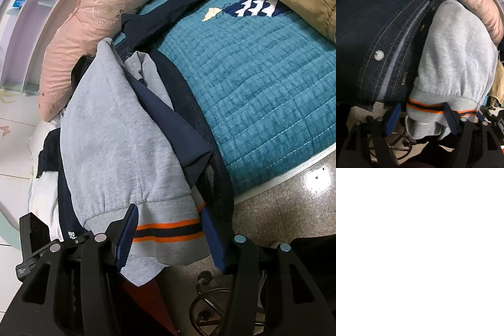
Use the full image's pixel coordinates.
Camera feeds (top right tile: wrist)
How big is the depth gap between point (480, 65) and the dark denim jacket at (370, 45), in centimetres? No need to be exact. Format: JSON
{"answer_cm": 4}

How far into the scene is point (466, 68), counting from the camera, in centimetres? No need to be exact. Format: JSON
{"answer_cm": 10}

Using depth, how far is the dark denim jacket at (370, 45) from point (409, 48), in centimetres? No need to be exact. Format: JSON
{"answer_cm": 6}

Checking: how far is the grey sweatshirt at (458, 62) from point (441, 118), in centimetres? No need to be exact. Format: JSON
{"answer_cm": 9}

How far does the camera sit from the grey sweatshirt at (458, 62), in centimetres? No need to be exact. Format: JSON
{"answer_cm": 9}

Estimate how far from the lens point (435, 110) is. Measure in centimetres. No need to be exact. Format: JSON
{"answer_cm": 11}

